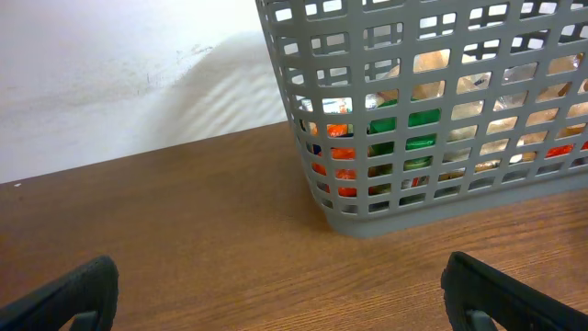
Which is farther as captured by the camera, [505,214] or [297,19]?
[505,214]

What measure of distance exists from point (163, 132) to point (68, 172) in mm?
201

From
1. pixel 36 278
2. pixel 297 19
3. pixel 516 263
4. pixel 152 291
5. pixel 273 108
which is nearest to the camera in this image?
pixel 297 19

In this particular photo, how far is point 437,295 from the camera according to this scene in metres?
0.26

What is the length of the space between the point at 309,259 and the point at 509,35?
25.6 centimetres

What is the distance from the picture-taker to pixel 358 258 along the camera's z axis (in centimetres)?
30.6

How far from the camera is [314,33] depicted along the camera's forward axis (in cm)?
18.8

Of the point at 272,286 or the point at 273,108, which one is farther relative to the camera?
the point at 273,108

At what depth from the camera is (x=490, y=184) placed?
308 mm

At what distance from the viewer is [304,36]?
19.1 cm

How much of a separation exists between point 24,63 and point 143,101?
0.613ft

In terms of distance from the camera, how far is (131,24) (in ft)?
1.63

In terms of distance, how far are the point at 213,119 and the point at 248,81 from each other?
0.11m

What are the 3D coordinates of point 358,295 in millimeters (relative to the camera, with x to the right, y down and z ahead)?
(58, 118, 272)

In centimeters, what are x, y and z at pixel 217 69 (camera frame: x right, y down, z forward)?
(-14.6, -18.2, 55.8)

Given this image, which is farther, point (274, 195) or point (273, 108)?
point (273, 108)

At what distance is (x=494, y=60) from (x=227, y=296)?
0.30 metres

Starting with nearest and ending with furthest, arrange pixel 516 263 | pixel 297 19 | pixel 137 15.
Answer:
1. pixel 297 19
2. pixel 516 263
3. pixel 137 15

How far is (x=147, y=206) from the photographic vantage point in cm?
44.4

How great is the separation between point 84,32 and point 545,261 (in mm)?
692

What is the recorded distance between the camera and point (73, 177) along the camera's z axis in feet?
1.84

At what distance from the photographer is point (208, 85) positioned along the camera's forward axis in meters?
0.57

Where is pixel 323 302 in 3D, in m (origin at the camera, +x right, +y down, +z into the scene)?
(0.026, 0.124, 0.272)
